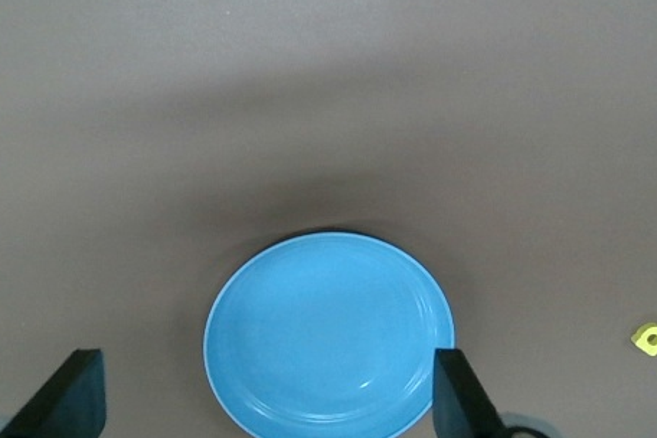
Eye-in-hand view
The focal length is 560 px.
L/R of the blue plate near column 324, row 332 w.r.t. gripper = right
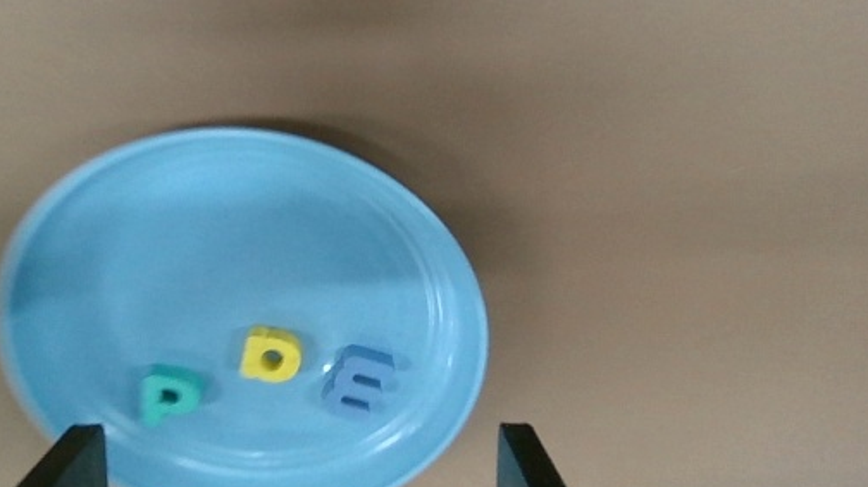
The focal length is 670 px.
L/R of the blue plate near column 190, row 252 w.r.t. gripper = left
